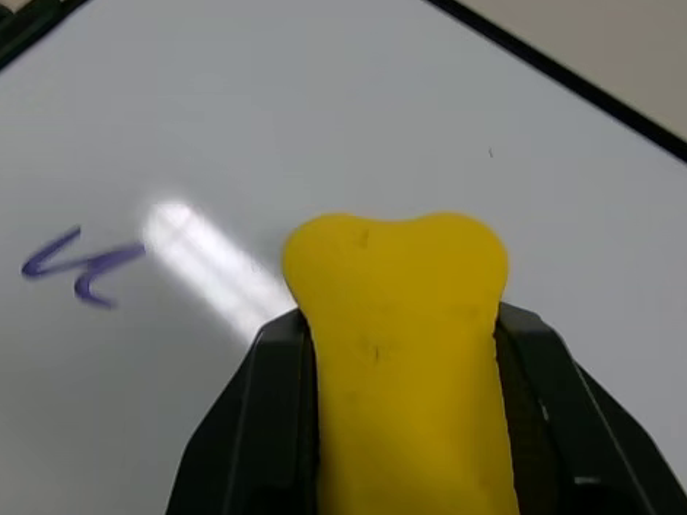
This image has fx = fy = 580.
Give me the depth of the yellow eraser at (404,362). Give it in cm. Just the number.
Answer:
8.1
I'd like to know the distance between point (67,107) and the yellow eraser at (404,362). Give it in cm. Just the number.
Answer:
9.5
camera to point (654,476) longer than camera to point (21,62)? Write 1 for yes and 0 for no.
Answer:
0
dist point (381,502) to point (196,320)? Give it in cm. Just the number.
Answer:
5.4
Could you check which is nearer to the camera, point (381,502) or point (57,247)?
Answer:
point (381,502)
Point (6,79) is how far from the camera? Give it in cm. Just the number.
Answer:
12.8
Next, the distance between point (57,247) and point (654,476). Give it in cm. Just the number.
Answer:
10.9
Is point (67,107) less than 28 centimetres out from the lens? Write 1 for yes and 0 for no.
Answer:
1
